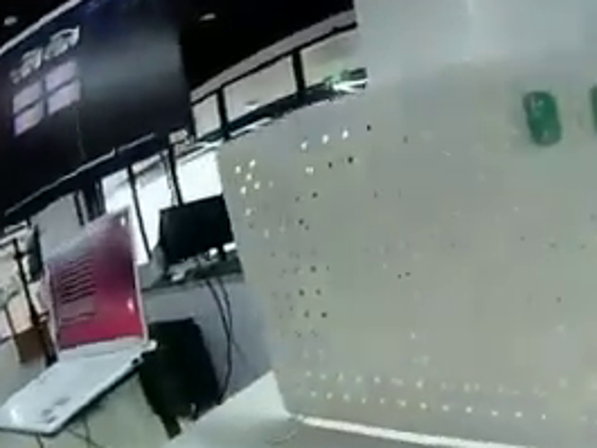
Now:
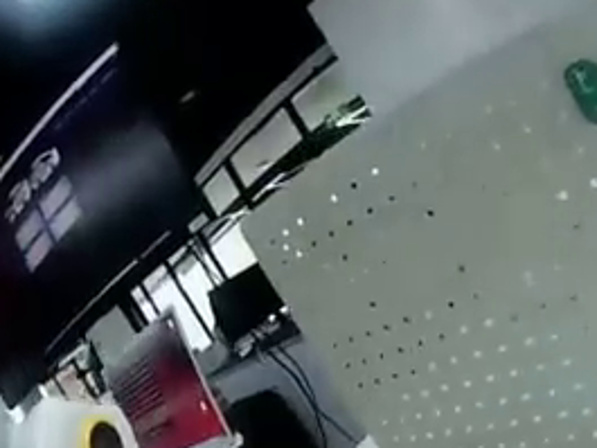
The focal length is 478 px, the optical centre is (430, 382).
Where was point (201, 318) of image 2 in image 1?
[145, 234]
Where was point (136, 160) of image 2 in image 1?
[145, 62]
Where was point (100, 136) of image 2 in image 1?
[121, 29]
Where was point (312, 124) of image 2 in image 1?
[310, 81]
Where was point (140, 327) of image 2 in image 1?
[93, 218]
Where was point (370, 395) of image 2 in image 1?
[284, 330]
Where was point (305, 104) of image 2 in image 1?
[311, 60]
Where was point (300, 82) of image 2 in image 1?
[315, 37]
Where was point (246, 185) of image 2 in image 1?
[229, 119]
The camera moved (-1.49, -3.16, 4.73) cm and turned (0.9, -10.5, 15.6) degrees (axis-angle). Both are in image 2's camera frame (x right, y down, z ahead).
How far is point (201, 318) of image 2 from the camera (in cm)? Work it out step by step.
Same point in image 1: (145, 234)
Lens distortion: too large to triangulate
Depth by eye ~ 521.6 cm
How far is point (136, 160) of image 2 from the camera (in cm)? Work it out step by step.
Same point in image 1: (145, 62)
Lens distortion: too large to triangulate
Depth by eye ~ 53.0 cm
